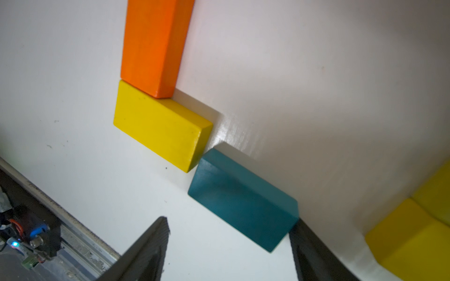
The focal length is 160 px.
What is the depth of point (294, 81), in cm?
7.6
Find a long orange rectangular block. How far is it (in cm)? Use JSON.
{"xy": [157, 25], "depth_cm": 7.8}
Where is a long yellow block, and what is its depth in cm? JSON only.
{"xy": [158, 122], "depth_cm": 9.1}
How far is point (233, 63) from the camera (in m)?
0.082
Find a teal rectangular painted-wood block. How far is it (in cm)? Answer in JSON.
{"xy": [246, 201], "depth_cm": 8.3}
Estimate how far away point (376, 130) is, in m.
0.070
